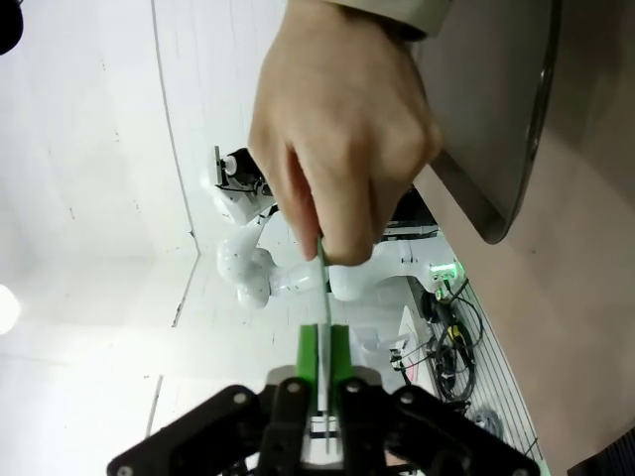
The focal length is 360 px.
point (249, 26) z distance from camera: 7.9 feet.
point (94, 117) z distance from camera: 8.8 feet.
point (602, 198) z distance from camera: 1.0 feet.
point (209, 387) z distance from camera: 8.3 feet.
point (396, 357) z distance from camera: 5.0 feet.
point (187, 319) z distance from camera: 10.1 feet.
